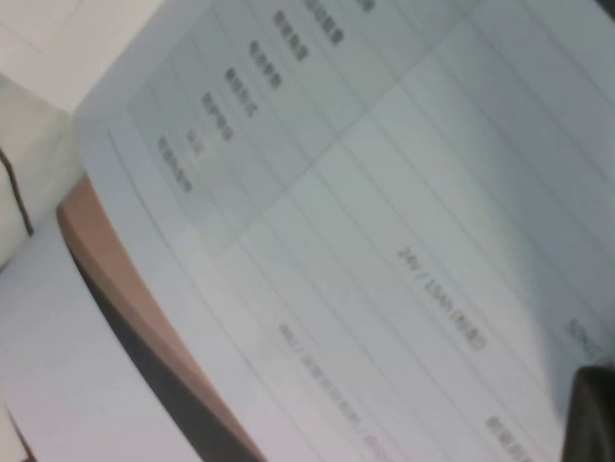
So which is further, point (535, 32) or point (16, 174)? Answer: point (16, 174)
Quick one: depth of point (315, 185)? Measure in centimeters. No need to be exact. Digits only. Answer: 15
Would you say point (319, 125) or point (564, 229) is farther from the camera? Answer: point (319, 125)
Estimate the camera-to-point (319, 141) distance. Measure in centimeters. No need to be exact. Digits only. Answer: 15
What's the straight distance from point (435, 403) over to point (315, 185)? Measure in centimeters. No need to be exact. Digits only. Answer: 5
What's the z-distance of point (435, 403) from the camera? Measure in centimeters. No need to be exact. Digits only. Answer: 14
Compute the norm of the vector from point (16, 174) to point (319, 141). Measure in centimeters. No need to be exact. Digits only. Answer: 11
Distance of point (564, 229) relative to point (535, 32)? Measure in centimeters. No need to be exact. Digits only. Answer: 3
